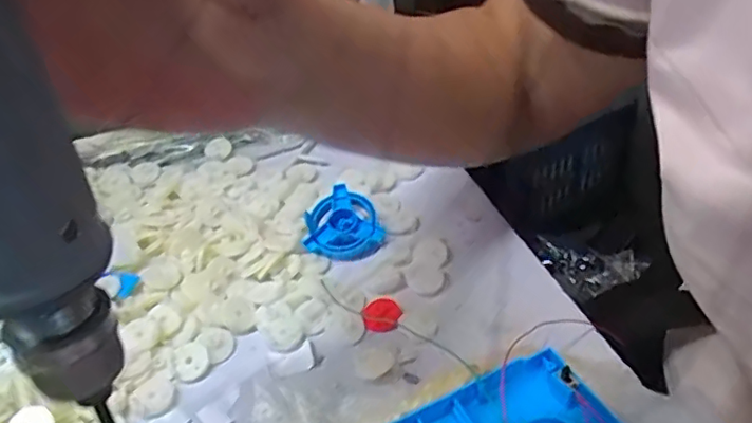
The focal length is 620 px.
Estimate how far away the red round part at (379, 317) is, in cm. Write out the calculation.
Opposite edges: (360, 313), (403, 313)
True size: about 2.6 cm
Size in the image = 403 - 360 = 43 px
Distance from the camera = focal length * true size / size in the image = 620 * 2.6 / 43 = 37.5 cm
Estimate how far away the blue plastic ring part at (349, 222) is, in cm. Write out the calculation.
Opposite edges: (302, 239), (385, 239)
True size: about 5.7 cm
Size in the image = 385 - 302 = 83 px
Distance from the camera = focal length * true size / size in the image = 620 * 5.7 / 83 = 42.6 cm
